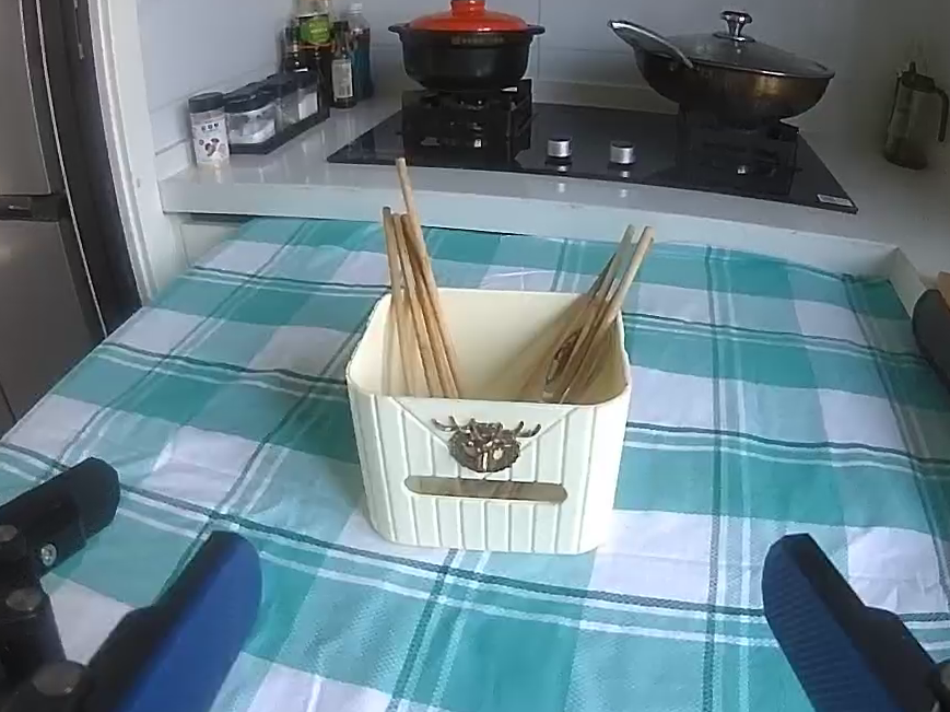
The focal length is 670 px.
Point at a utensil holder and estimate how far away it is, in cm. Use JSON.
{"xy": [492, 468], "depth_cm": 37.9}
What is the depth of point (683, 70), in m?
0.85
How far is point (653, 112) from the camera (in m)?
1.23
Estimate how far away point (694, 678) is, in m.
0.34
